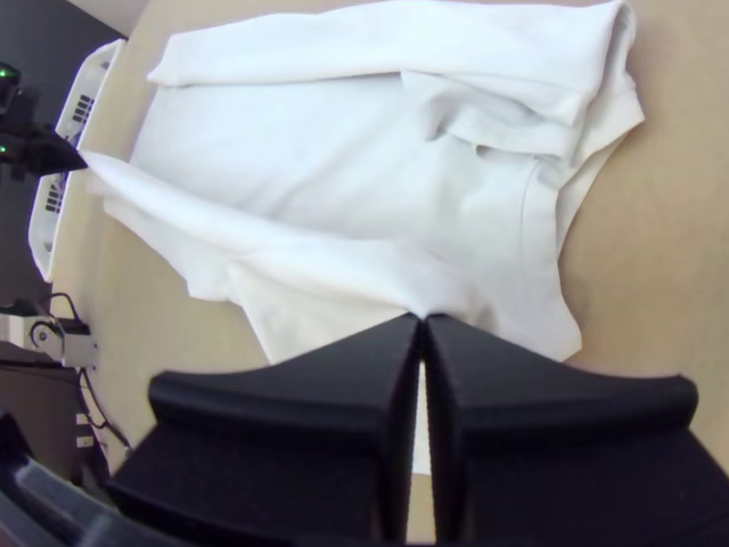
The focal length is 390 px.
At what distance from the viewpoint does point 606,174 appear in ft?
0.708

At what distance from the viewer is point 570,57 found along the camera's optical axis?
0.627 ft

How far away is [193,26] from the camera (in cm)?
47.8

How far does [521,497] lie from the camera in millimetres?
33

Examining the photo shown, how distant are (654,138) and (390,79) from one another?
0.698 ft

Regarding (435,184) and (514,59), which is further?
(435,184)

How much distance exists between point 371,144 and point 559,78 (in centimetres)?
15.1

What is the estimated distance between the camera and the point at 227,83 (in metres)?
0.399

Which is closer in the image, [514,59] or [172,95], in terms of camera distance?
[514,59]

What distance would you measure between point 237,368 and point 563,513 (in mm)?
357

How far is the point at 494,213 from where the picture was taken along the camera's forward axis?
0.242m

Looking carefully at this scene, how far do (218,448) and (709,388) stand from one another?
0.899ft

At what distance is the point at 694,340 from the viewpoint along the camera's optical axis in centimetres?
18.1

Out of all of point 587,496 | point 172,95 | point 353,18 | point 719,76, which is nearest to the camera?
point 587,496

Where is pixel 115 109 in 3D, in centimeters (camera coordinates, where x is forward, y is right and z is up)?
(57.3, -47.7, 27.4)

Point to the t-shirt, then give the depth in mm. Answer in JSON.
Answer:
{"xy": [335, 161], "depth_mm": 309}

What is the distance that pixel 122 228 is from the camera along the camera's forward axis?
0.487m

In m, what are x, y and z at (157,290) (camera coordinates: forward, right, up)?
(0.425, -0.250, -0.027)
